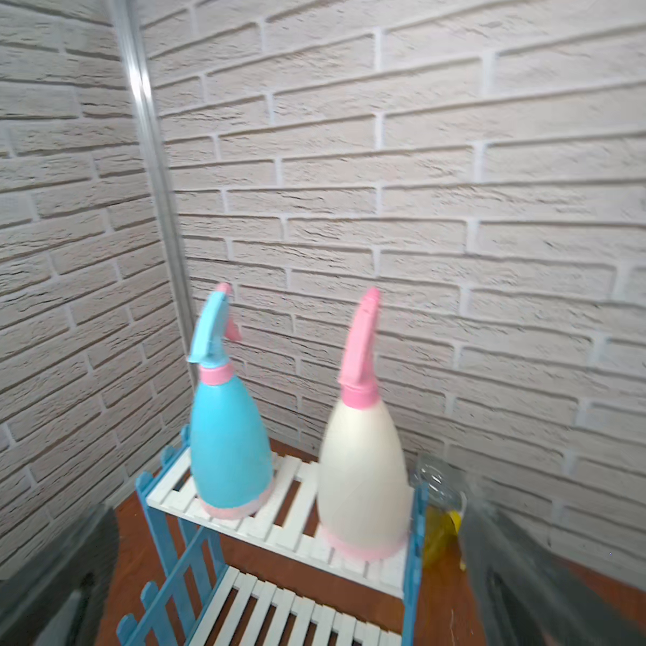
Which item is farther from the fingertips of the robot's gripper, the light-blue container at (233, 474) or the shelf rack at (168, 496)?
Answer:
shelf rack
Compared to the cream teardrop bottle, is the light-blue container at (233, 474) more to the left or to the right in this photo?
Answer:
left
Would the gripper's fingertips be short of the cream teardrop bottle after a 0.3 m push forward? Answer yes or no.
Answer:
no
